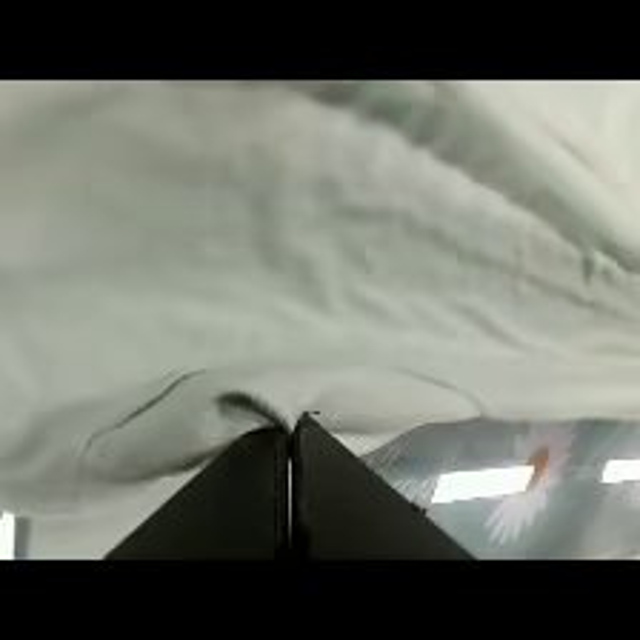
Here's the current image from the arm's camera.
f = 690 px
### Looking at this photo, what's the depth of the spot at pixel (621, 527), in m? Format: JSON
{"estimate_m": 0.73}

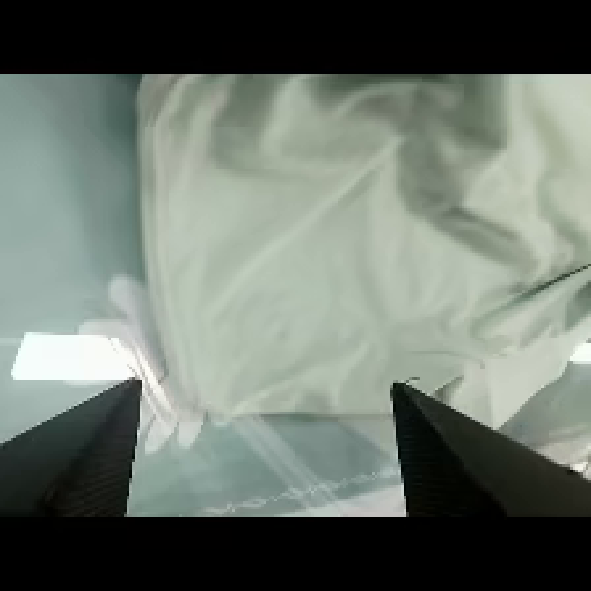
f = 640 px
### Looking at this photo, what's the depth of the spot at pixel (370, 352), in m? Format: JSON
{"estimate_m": 0.38}

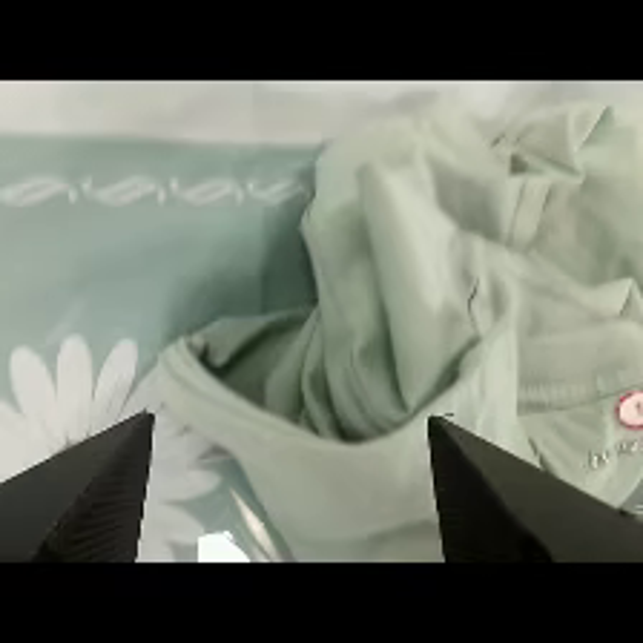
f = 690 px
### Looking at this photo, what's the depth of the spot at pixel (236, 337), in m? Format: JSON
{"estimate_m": 0.30}

